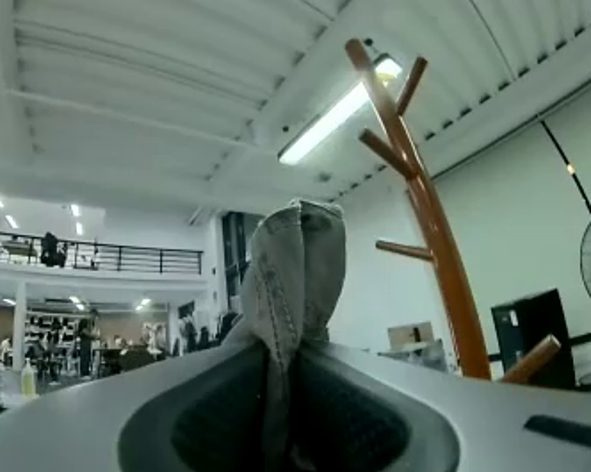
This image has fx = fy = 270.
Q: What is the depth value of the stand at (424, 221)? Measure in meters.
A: 0.33 m.
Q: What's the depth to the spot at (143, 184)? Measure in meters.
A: 2.83 m.
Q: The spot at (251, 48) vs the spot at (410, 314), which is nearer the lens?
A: The spot at (251, 48).
